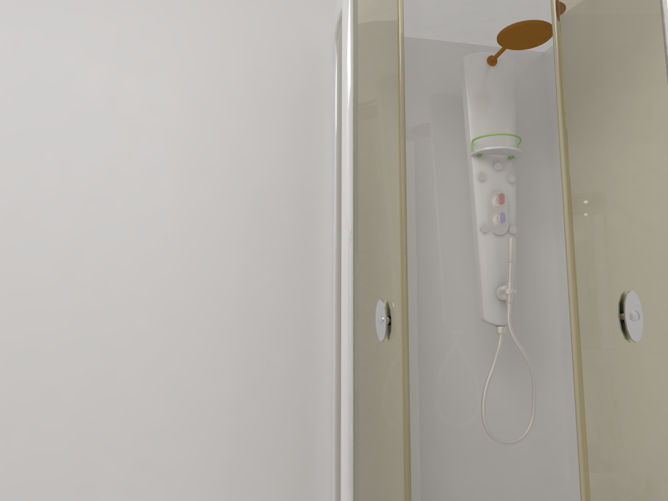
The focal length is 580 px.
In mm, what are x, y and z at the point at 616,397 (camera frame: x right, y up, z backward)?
(591, -308, -1210)

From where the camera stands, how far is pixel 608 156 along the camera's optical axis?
129 cm

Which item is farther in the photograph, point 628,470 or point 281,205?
point 281,205

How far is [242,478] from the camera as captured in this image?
187cm

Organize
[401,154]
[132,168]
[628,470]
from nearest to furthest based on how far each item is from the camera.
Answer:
[628,470], [401,154], [132,168]

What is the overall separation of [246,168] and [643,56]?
4.10ft

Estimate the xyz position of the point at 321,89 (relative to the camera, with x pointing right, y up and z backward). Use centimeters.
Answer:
(-4, 60, -214)

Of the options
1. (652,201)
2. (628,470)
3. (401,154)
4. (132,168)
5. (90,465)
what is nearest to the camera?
(628,470)

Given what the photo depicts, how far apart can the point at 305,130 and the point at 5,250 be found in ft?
3.51

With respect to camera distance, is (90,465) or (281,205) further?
(281,205)

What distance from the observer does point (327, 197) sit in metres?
2.08

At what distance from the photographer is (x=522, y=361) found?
210 cm

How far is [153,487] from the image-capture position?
1.82 m

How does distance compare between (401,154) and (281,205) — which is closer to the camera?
(401,154)

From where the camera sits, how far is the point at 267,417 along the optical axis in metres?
1.92

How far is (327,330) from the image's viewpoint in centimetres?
200

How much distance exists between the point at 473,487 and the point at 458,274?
738 mm

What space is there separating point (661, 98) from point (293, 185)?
1.16 m

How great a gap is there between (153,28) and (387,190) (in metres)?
1.12

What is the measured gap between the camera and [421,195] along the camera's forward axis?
2127 millimetres

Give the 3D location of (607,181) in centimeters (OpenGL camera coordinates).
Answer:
(61, 15, -128)

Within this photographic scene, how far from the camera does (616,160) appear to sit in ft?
4.24

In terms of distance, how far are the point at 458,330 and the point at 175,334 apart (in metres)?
0.98
